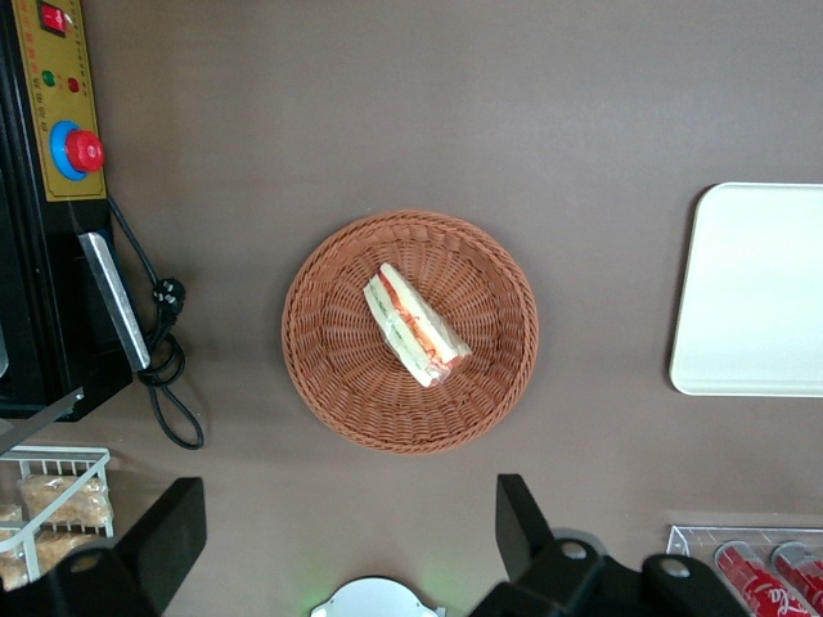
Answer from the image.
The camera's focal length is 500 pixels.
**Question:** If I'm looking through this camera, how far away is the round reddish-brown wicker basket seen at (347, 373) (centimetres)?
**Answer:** I'd say 62.5 cm.

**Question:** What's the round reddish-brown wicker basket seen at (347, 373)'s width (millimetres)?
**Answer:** About 292 mm, judging by the image.

